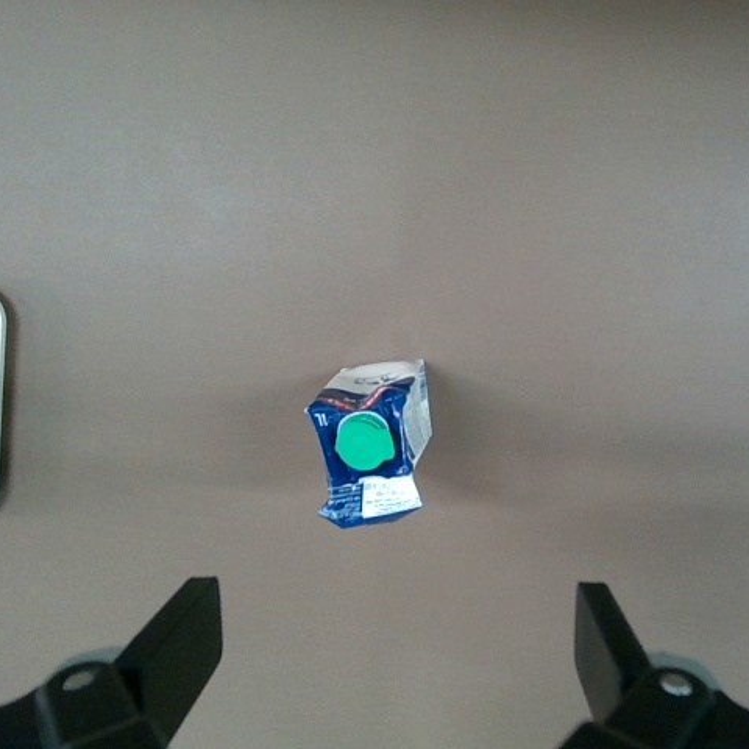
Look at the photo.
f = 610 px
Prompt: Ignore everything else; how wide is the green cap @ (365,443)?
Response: approximately 3.4 cm

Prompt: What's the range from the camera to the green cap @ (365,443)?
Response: approximately 34.7 cm

